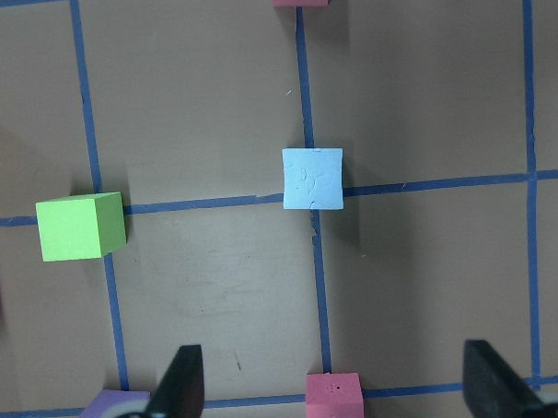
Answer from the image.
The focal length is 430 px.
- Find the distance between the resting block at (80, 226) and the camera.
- The resting block at (80, 226) sits about 424 millimeters away.
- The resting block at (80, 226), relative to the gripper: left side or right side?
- From what I can see, left.
